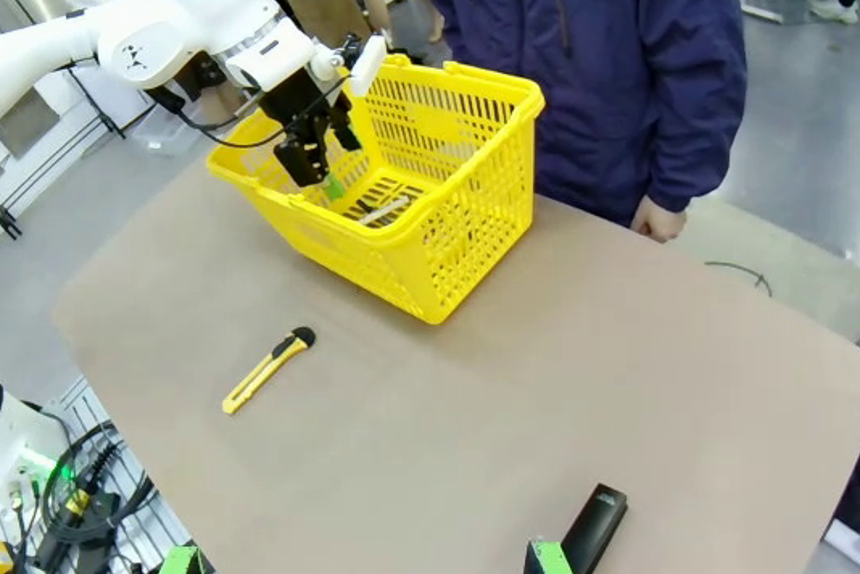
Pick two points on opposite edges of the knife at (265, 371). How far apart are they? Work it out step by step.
Real span ≈ 14.5 cm
Edge pixels: (223, 410), (311, 330)
Span in pixels = √((311 − 223)² + (410 − 330)²) = 119 px
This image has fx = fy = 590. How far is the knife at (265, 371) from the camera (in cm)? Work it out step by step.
Depth = focal length × real span ÷ span in pixels = 590 × 14.5 ÷ 119 = 71.9 cm
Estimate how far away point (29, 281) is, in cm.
301.2
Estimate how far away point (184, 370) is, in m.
0.78
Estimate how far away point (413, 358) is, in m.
0.65
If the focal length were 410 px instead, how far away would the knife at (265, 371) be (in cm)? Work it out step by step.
Depth = focal length × real span ÷ span in pixels = 410 × 14.5 ÷ 119 = 50.0 cm
